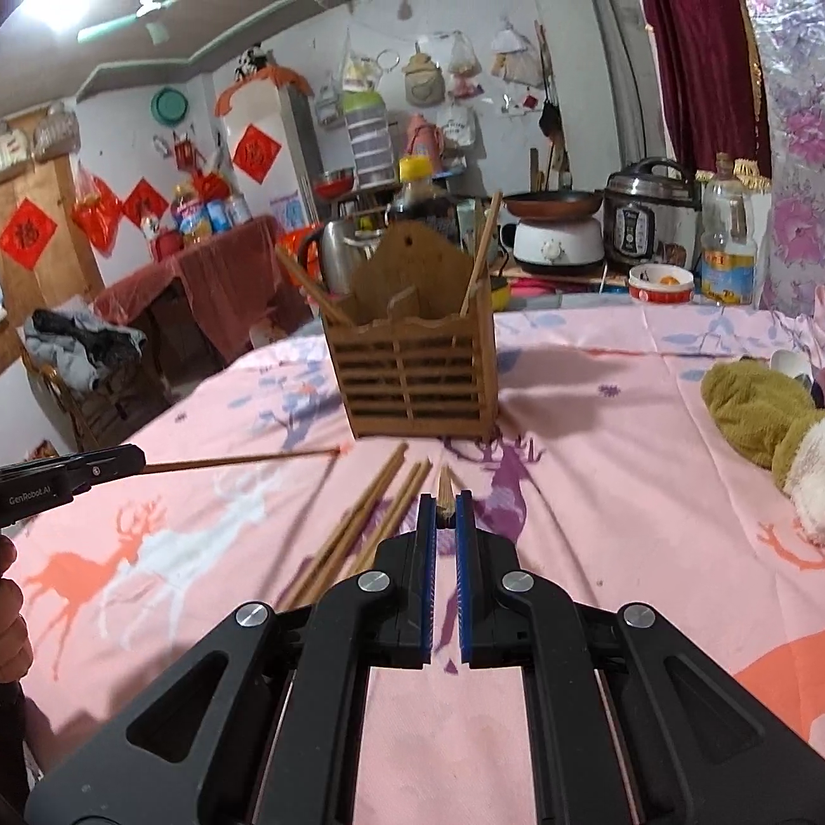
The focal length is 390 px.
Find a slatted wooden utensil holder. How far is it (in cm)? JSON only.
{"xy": [415, 365], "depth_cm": 33.5}
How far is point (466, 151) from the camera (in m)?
2.003
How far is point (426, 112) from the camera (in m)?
1.889
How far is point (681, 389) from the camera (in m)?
0.363
